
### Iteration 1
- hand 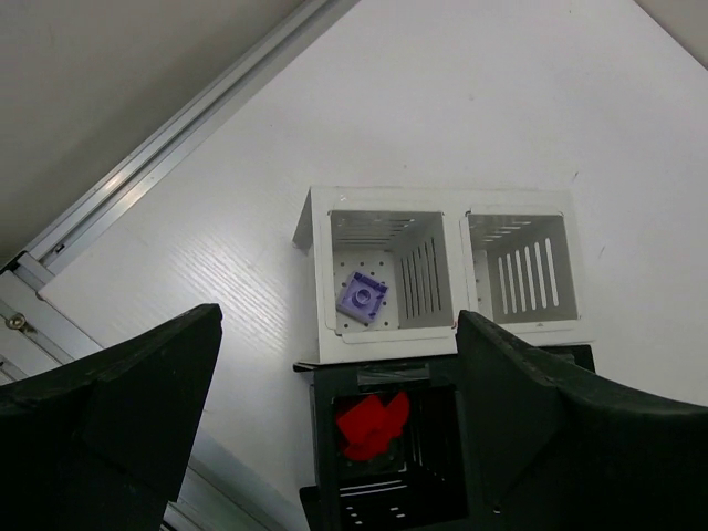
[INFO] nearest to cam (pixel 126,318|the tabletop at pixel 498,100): Pixel 126,318
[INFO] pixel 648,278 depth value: 19 inches
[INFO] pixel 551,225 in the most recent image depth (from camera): 12 inches

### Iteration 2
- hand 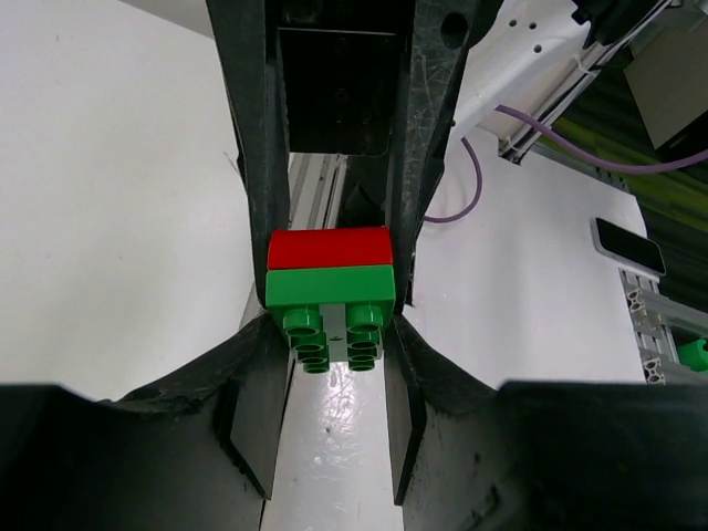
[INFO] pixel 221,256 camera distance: 19 inches
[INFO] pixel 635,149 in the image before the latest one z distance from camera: 20 inches
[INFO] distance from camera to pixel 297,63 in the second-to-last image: 17 inches
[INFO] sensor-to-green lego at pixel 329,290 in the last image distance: 4 inches
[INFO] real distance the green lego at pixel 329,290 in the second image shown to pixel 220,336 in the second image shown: 14 inches
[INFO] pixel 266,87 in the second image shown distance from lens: 5 inches
